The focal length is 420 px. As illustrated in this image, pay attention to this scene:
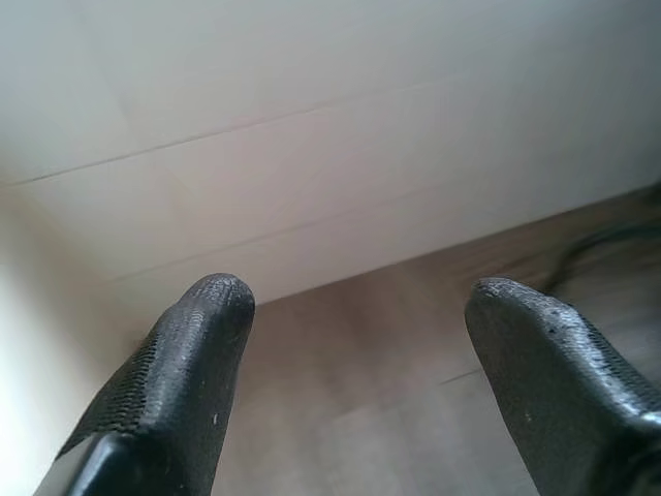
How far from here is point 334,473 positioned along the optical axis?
74.1cm

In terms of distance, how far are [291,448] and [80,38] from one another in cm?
71.4

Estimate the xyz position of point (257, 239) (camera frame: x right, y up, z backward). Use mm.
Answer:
(-149, 18, -830)

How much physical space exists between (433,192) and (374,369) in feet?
1.258

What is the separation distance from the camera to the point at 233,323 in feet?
0.283

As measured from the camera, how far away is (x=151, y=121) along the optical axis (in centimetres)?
61.5

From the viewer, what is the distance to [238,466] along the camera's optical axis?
75.9 cm

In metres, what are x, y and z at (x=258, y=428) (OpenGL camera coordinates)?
(-0.143, -0.340, -0.800)

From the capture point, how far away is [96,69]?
1.781ft

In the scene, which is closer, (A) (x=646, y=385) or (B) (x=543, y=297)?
(A) (x=646, y=385)

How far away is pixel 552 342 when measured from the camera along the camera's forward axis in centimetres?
7.0

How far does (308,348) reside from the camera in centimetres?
89.4

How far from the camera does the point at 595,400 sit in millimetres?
61

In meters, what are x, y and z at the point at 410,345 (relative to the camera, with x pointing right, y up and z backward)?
(0.160, -0.203, -0.883)

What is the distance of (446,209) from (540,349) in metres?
0.891

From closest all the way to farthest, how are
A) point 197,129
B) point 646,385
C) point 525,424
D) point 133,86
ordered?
point 646,385 < point 525,424 < point 133,86 < point 197,129

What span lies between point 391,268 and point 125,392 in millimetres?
966

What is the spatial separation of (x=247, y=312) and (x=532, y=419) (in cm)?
6.2

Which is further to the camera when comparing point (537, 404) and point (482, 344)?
point (482, 344)

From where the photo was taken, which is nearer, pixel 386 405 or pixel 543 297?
pixel 543 297

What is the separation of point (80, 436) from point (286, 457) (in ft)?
2.607

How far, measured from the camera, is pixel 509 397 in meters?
0.088

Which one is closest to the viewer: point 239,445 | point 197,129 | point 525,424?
point 525,424
